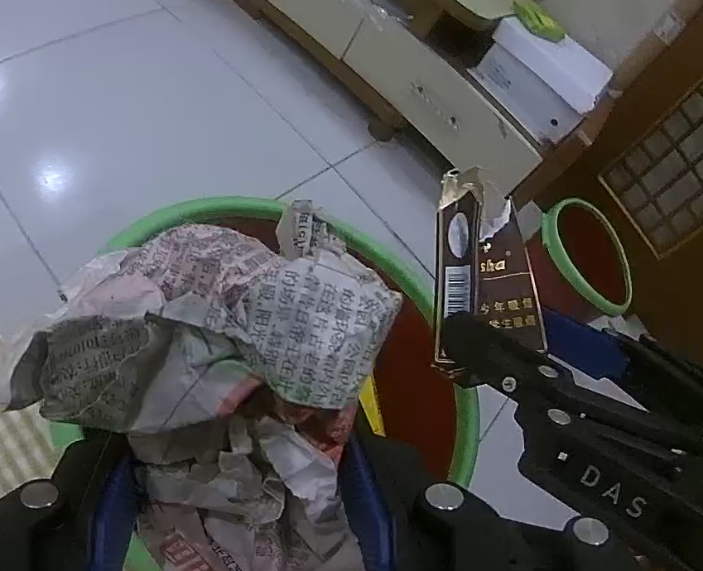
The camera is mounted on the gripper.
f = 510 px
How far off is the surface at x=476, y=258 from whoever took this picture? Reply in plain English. Relative to the camera, the surface at x=476, y=258 sits at a depth of 19.9 centimetres.
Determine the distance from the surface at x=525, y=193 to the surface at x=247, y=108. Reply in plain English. A string stretched from the surface at x=525, y=193 to the surface at x=247, y=108 would measure 60.3 centimetres.
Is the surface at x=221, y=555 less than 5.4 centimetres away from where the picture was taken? No
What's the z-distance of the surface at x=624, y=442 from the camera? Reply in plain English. The photo places the surface at x=624, y=442 at a depth of 11.7 centimetres.
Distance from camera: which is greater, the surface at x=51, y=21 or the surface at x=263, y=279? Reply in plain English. Looking at the surface at x=51, y=21 and the surface at x=263, y=279, the one further back is the surface at x=51, y=21.
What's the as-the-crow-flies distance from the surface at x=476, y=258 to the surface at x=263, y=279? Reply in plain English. From the surface at x=476, y=258 to the surface at x=263, y=279 it is 13.5 centimetres.
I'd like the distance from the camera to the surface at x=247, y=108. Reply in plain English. The surface at x=247, y=108 has a depth from the camera of 100.8 centimetres.
